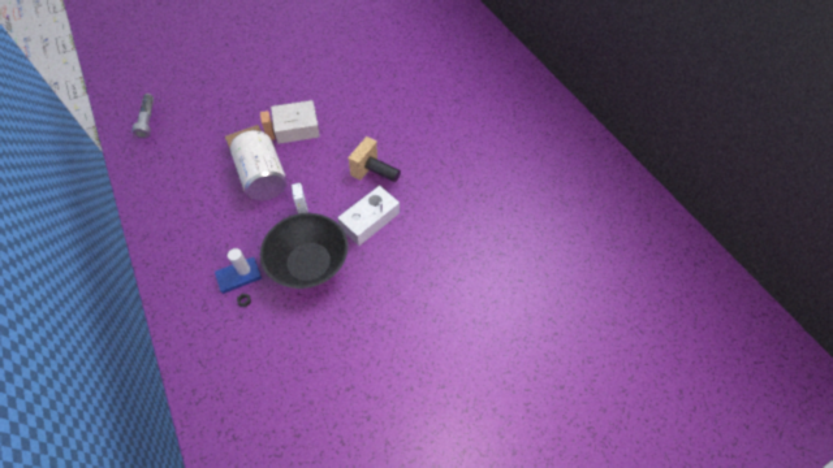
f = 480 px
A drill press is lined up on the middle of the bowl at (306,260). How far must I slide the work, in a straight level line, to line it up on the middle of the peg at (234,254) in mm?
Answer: approximately 104 millimetres
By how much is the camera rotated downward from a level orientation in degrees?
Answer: approximately 58°
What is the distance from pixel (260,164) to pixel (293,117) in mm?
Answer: approximately 160 millimetres
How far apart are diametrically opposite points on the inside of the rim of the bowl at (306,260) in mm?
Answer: approximately 130 millimetres
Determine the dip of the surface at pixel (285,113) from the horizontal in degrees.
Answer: approximately 1°
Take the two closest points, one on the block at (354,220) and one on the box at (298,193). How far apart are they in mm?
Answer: approximately 58 millimetres
